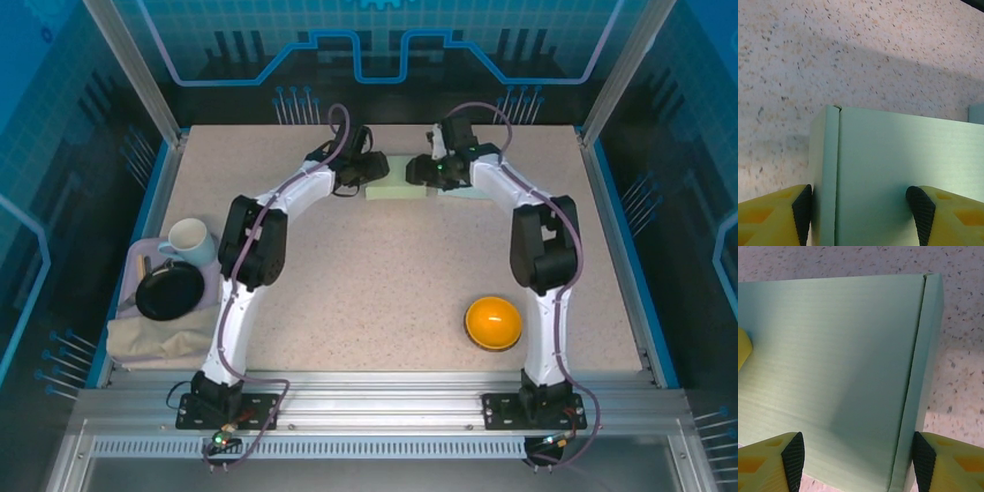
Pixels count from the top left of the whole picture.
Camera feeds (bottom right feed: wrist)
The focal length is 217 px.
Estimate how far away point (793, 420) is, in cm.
11.6
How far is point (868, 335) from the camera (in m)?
0.104
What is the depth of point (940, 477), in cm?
6.5
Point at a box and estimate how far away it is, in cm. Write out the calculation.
Pixel: (832, 361)
Opposite edges: (804, 472), (834, 278)
Span in pixels = √((834 − 804)² + (472 − 278)²) = 196 px
Physical span ≈ 10.3 cm
Depth = focal length × physical span / span in pixels = 217 × 10.3 / 196 = 11.4 cm
